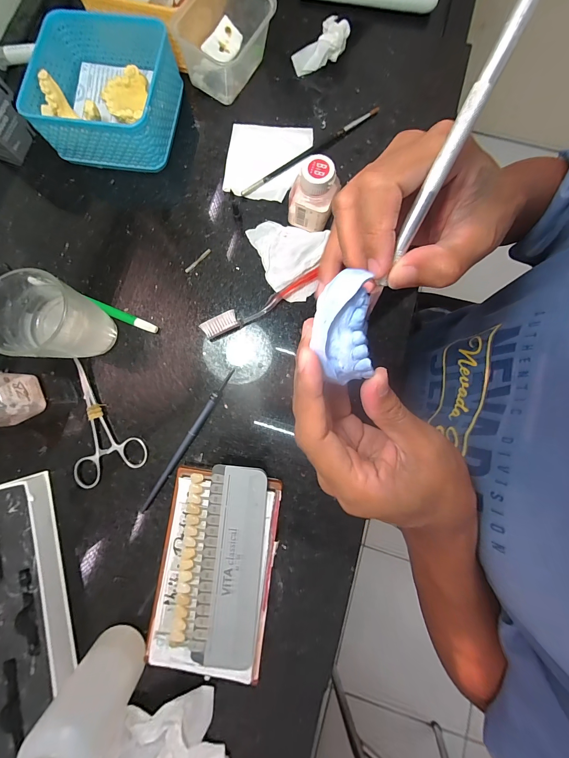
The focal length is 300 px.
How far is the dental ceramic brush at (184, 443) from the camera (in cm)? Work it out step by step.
Edge pixels: (233, 369), (141, 514)
Real size parallel to the image plane ≈ 16.7 cm
Size in pixels = √((233 − 141)² + (514 − 369)²) = 172 px
Distance from the camera = focal length × real size / size in pixels = 300 × 16.7 / 172 = 29.1 cm
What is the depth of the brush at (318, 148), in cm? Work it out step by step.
Edge pixels: (241, 197), (379, 110)
Real size parallel to the image plane ≈ 18.7 cm
Size in pixels = √((379 − 241)² + (197 − 110)²) = 163 px
Distance from the camera = focal length × real size / size in pixels = 300 × 18.7 / 163 = 34.4 cm
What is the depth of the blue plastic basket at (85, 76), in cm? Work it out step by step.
Edge pixels: (18, 92), (183, 92)
Real size parallel to the image plane ≈ 18.2 cm
Size in pixels = 183 − 18 = 165 px
Distance from the camera = focal length × real size / size in pixels = 300 × 18.2 / 165 = 33.1 cm
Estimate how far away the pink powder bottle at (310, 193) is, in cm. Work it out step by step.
Edge pixels: (326, 155), (299, 228)
Real size parallel to the image plane ≈ 7.6 cm
Size in pixels = √((326 − 299)² + (228 − 155)²) = 78 px
Distance from the camera = focal length × real size / size in pixels = 300 × 7.6 / 78 = 29.2 cm
